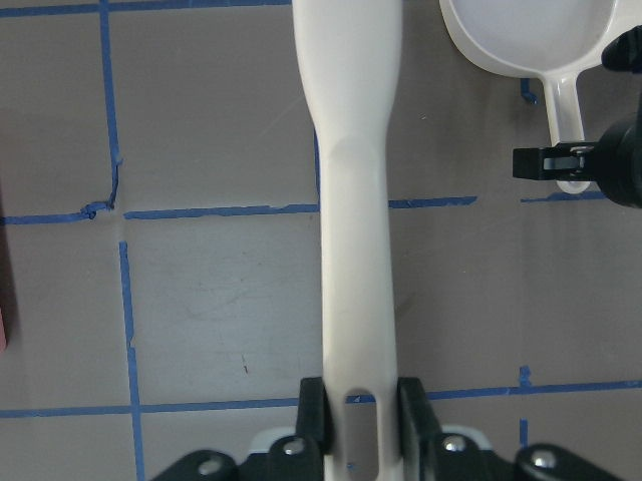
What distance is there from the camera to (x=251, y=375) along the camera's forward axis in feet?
1.87

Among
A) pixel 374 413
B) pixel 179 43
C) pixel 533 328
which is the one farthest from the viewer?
pixel 533 328

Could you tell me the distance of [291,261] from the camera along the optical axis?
0.56m

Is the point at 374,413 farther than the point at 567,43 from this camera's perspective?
No

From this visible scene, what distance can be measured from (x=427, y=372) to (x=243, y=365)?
0.745 ft

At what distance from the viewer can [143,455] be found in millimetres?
578

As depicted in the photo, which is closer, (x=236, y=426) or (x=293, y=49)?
(x=293, y=49)

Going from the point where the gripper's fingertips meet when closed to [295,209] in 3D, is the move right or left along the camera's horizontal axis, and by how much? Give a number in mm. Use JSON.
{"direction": "left", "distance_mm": 46}

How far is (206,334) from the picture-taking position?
566 mm

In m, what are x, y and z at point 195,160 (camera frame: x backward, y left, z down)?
(-0.547, 0.151, -0.096)

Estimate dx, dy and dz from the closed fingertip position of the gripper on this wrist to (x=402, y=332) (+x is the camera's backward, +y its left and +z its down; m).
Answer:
(-0.409, -0.084, 0.053)

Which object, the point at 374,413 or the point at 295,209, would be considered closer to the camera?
the point at 374,413

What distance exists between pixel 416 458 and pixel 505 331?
1.596 feet

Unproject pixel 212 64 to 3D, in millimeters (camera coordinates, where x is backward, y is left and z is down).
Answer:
(-537, 129, -205)

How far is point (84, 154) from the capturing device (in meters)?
0.54

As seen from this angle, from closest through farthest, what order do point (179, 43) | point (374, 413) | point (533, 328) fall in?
point (374, 413) < point (179, 43) < point (533, 328)

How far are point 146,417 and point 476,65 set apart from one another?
58.1 cm

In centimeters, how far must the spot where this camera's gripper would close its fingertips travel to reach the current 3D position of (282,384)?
43.4

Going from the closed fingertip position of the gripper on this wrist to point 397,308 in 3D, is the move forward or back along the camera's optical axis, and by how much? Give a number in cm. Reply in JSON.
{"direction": "forward", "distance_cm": 40.6}

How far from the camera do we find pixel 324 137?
0.490ft

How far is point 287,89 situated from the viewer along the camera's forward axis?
21.31 inches

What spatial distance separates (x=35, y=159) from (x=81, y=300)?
0.569 feet

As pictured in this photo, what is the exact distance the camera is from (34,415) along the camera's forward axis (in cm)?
57.1

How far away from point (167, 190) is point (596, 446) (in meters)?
0.62

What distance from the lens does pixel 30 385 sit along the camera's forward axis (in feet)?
1.86

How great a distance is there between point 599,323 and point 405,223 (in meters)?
0.27

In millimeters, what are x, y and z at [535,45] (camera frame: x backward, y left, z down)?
(-541, -246, -230)
